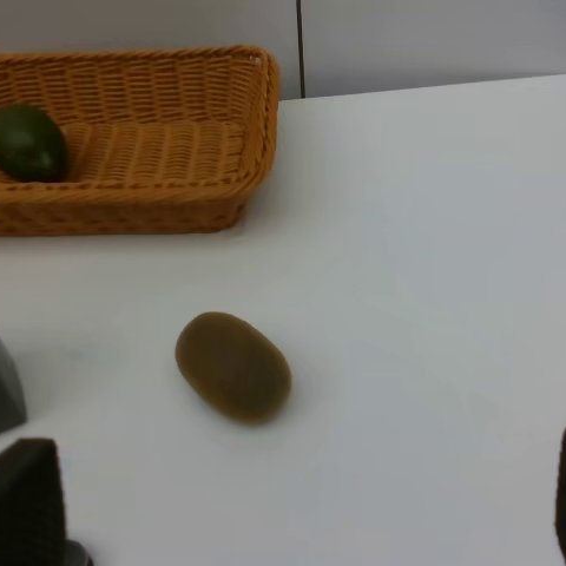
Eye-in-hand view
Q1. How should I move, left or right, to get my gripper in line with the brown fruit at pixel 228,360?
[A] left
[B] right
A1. [A]

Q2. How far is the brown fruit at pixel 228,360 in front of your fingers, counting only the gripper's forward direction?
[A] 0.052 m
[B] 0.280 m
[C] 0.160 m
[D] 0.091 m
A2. [B]

